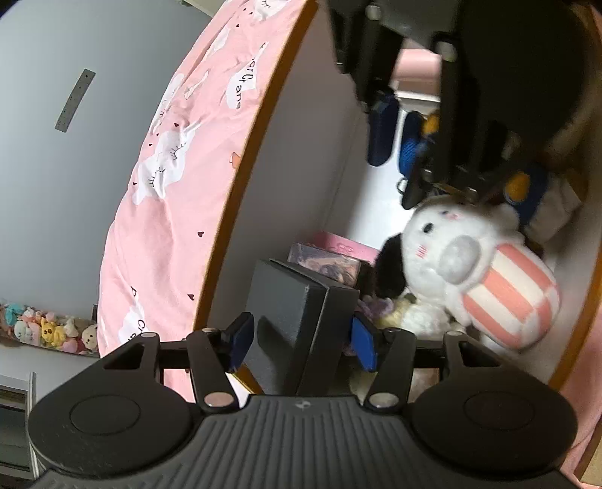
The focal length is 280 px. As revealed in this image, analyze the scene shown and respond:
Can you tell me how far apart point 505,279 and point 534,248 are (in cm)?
4.7

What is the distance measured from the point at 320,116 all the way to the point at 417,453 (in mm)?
230

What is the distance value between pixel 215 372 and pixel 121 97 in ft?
6.380

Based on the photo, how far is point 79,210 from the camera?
1.344m

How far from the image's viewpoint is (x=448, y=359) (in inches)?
2.90

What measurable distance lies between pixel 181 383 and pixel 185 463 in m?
0.368

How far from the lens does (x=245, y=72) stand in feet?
1.447

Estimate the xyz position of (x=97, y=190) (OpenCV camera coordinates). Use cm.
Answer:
(-129.7, -38.6, 139.7)

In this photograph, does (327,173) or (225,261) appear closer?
(225,261)

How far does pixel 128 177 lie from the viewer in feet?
4.965

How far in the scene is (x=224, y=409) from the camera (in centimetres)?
5.7

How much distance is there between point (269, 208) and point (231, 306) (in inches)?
3.18

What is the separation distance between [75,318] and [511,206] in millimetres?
2217

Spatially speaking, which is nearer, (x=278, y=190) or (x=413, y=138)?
(x=413, y=138)

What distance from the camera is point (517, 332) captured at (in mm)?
102

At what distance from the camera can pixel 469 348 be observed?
0.261 ft

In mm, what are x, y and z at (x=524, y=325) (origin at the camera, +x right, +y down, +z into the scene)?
(106, 36, 99)

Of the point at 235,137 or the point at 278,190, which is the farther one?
the point at 235,137

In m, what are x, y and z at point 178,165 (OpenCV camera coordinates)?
(-0.264, -0.182, 0.536)

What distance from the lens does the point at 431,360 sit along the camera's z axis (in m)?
0.090

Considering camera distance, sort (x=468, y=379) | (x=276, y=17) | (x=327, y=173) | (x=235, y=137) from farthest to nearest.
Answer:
(x=276, y=17), (x=235, y=137), (x=327, y=173), (x=468, y=379)

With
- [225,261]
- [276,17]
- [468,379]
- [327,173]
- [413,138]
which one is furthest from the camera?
[276,17]

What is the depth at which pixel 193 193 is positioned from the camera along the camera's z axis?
443 mm
